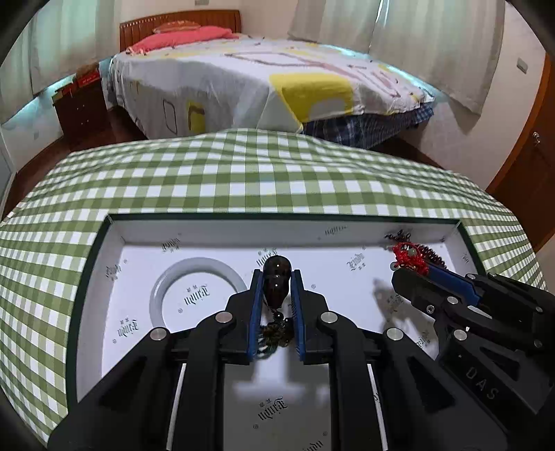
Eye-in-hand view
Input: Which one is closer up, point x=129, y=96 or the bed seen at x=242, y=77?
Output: Pretty sure it's the bed seen at x=242, y=77.
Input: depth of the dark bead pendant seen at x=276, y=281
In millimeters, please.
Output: Around 115 mm.
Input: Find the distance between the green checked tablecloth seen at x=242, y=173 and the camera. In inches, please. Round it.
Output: Estimated at 8 in.
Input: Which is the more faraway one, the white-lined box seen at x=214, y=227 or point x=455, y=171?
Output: Point x=455, y=171 is the farther one.
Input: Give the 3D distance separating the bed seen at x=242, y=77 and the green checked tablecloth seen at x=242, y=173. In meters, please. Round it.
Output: I get 0.20 m.
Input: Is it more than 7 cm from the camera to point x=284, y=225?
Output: yes
